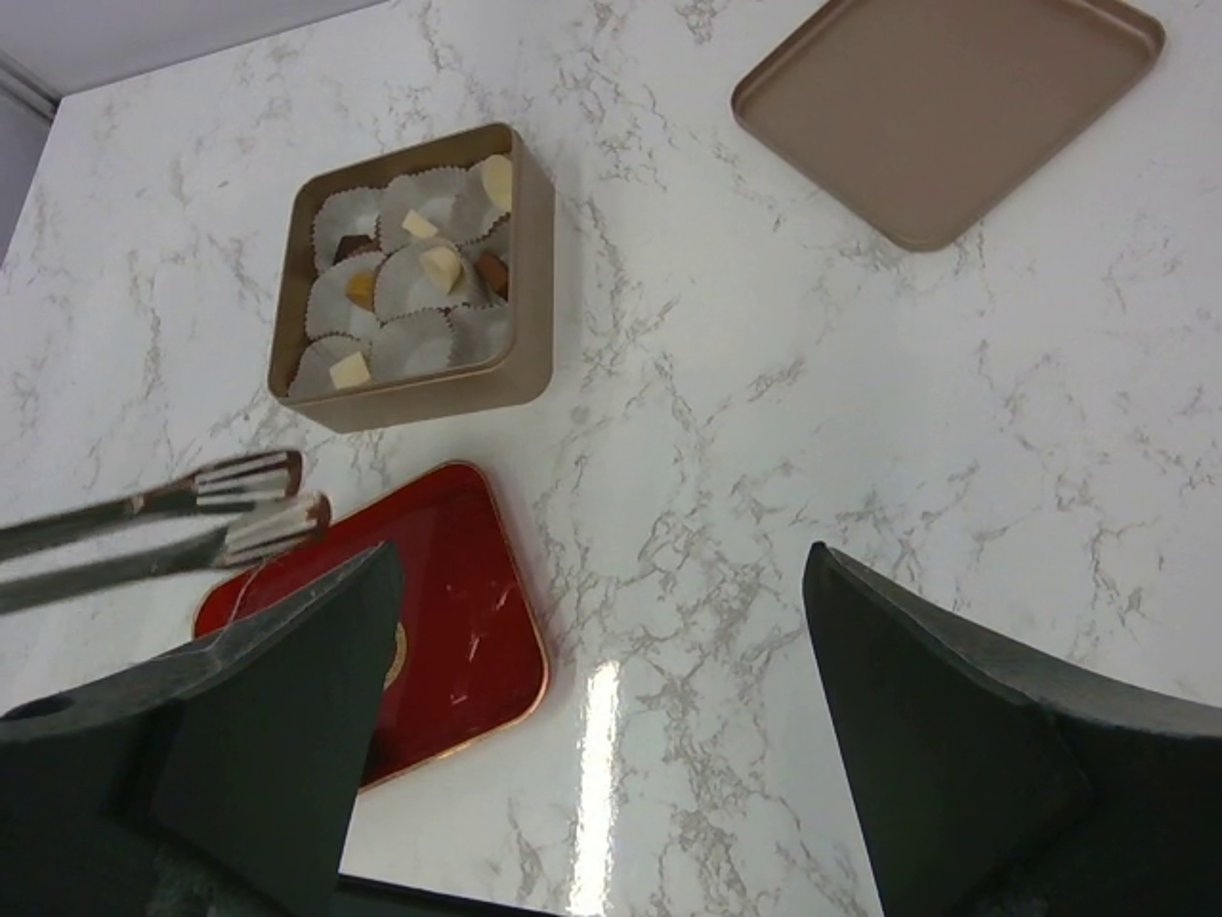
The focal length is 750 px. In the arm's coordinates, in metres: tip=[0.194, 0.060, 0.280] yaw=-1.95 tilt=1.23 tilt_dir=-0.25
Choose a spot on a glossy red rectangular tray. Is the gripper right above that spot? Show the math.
Glossy red rectangular tray: pixel (468, 669)
Going straight down, the gripper lands at: (783, 664)
Offset right in the picture ~ -0.184 m
Offset up in the picture ~ 0.004 m
Picture right, in the arm's axes = (cos(yaw), sin(yaw)) = (cos(-1.95), sin(-1.95)) = (-0.370, -0.929)
Picture up, in the arm's axes = (-sin(yaw), cos(yaw)) = (0.929, -0.370)
Move = offset right * picture right + offset up * picture up = -0.184 * (-0.370, -0.929) + 0.004 * (0.929, -0.370) = (0.072, 0.169) m
Goal = tip + move = (0.194, 0.060) + (0.072, 0.169) = (0.266, 0.229) m
Length of the move = sqrt(0.072**2 + 0.169**2) = 0.184 m
Lined up (within 0.02 m)? 0.184 >= 0.02, so no
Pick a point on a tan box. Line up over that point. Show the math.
Tan box: pixel (516, 377)
Going straight down, the gripper lands at: (783, 664)
Offset right in the picture ~ -0.142 m
Offset up in the picture ~ 0.176 m
Picture right, in the arm's axes = (cos(yaw), sin(yaw)) = (cos(-1.95), sin(-1.95)) = (-0.370, -0.929)
Picture up, in the arm's axes = (-sin(yaw), cos(yaw)) = (0.929, -0.370)
Move = offset right * picture right + offset up * picture up = -0.142 * (-0.370, -0.929) + 0.176 * (0.929, -0.370) = (0.216, 0.067) m
Goal = tip + move = (0.194, 0.060) + (0.216, 0.067) = (0.410, 0.127) m
Length of the move = sqrt(0.216**2 + 0.067**2) = 0.226 m
Lined up already (within 0.02 m)? 0.226 >= 0.02, so no
